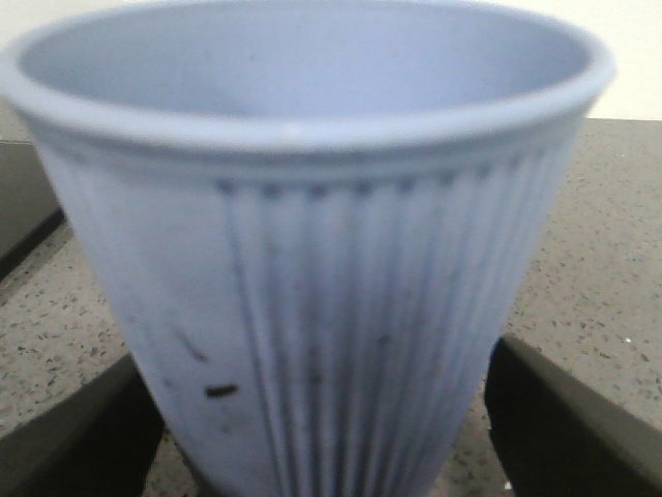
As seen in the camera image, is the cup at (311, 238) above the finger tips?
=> yes
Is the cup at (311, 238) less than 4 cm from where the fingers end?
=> no
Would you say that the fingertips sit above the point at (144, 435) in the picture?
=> yes
